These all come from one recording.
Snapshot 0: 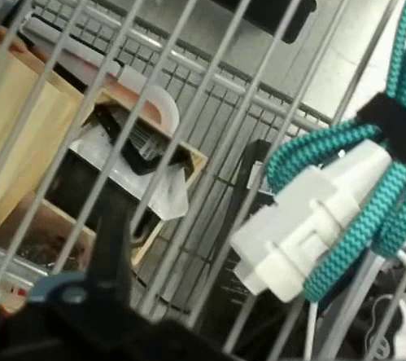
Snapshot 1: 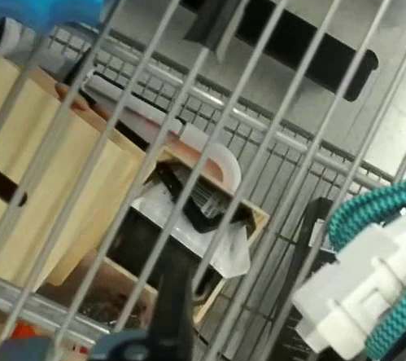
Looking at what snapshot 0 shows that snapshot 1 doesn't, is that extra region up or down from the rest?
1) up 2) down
2

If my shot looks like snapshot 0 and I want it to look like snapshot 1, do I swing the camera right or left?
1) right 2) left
2

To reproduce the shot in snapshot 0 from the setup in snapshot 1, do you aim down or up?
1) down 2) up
1

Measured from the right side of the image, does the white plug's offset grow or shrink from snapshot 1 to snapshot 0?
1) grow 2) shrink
1

